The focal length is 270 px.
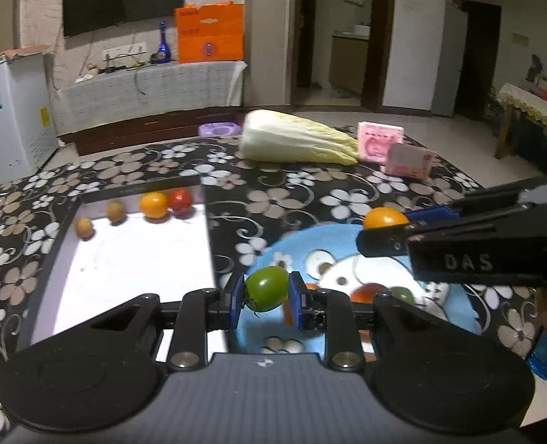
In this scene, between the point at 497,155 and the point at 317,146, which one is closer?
the point at 317,146

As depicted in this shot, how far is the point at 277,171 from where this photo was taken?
43.5 centimetres

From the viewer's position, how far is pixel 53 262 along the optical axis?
213mm

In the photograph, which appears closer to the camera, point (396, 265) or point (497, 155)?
point (396, 265)

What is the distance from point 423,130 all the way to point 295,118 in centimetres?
243.6

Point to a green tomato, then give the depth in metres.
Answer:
[267,288], 0.154 metres

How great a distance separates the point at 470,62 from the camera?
250.5 cm

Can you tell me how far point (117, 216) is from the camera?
0.305 meters

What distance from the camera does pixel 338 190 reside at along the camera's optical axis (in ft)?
1.307

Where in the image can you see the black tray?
[208,241]

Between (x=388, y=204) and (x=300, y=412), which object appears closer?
(x=300, y=412)

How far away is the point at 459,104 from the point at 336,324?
428.1 centimetres

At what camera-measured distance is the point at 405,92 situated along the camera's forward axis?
2.457m

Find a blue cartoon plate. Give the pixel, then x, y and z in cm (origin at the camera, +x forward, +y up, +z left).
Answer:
[326,241], at (27.4, -1.9, -5.3)

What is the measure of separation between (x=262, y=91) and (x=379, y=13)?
58.74 inches

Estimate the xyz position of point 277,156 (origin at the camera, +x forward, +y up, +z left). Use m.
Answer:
(0.437, 0.106, -0.007)

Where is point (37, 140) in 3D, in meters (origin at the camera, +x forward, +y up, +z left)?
(1.290, 0.545, 1.617)

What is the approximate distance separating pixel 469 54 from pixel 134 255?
164.97 inches

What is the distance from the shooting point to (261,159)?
1.470 feet

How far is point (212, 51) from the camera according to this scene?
1424 mm
